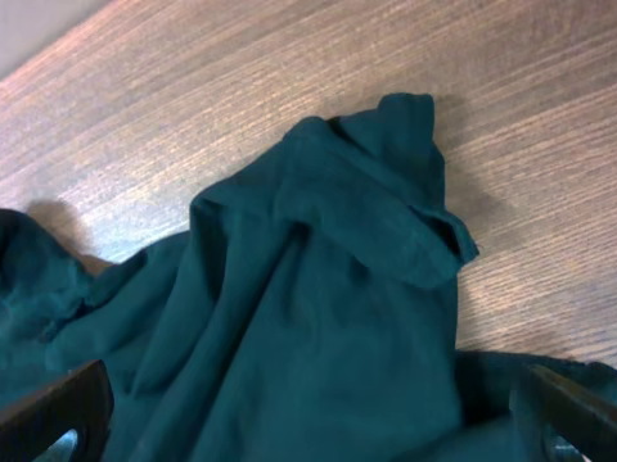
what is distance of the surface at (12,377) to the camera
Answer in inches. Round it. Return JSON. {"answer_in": 13}
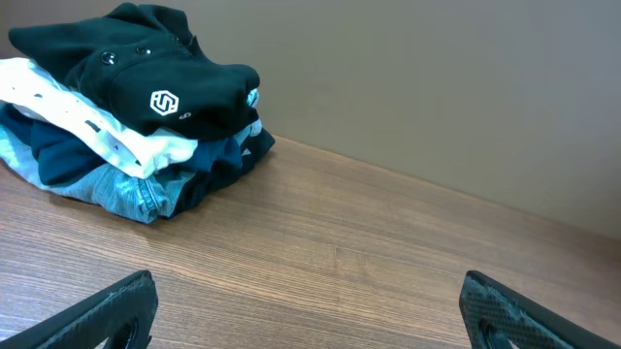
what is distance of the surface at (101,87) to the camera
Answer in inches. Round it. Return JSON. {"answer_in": 10}
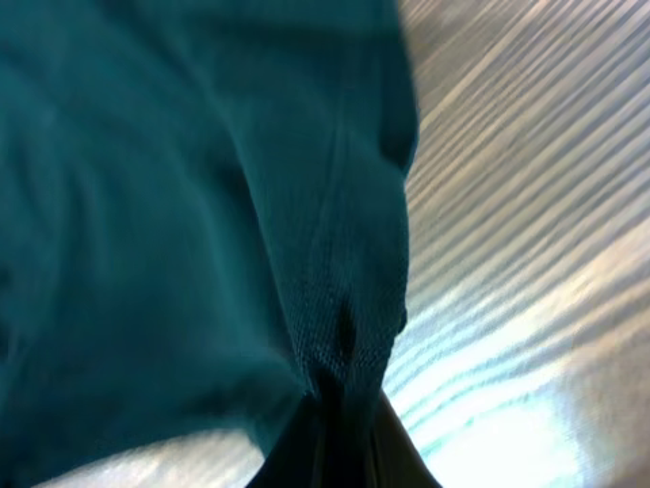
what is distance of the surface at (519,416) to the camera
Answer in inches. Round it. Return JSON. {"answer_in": 9}
